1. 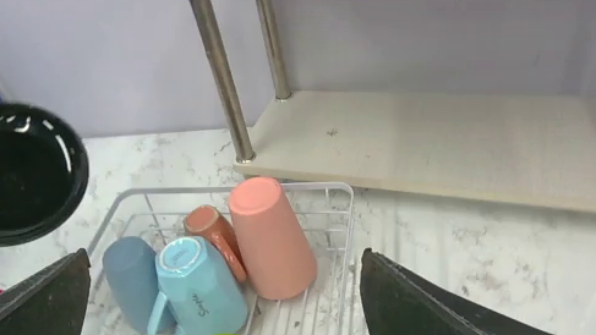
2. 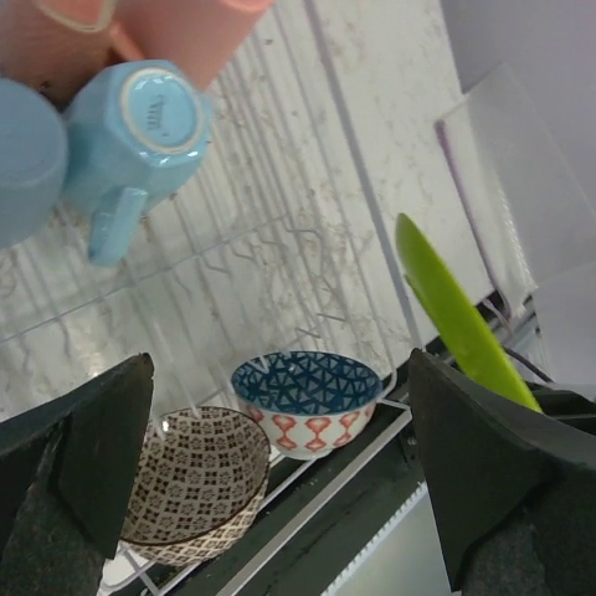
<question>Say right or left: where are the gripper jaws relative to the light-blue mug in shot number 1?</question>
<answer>Right</answer>
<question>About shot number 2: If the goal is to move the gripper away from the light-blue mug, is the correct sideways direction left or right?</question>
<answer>Right</answer>
